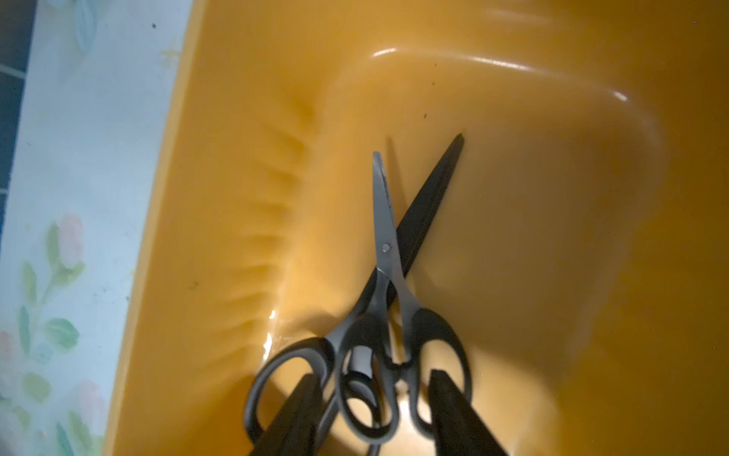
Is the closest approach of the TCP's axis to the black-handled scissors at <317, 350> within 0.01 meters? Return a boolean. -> False
